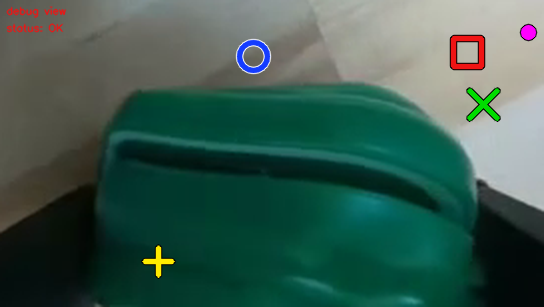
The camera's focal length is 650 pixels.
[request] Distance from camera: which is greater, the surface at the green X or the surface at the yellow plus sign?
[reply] the surface at the green X
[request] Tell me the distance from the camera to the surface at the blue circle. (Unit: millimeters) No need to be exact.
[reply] 112 millimetres
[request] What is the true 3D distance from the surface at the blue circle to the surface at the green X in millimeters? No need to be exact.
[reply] 46 millimetres
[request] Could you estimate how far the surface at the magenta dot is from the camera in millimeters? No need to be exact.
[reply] 127 millimetres
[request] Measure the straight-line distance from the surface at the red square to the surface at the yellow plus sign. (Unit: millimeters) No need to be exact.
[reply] 73 millimetres
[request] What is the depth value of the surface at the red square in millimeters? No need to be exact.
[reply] 124 millimetres
